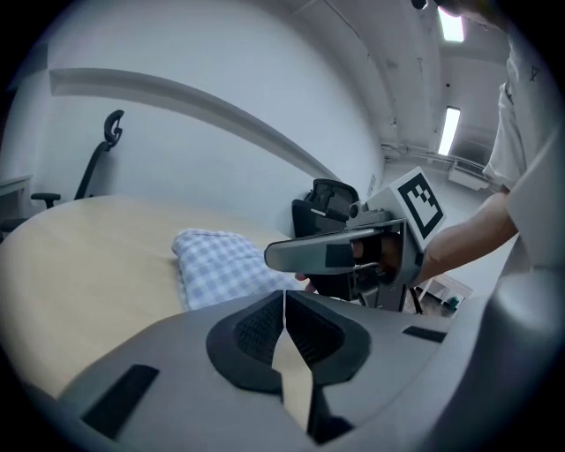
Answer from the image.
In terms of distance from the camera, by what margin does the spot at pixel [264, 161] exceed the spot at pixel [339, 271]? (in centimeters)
114 cm
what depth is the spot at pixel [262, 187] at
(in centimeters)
134 cm
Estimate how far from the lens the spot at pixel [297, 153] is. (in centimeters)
140 cm
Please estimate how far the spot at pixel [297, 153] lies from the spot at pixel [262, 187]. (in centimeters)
57 cm
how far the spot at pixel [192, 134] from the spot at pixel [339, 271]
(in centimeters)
124 cm
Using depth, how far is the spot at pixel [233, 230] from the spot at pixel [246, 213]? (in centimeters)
84 cm
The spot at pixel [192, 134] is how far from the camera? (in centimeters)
78 cm
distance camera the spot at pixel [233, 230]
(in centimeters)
51 cm
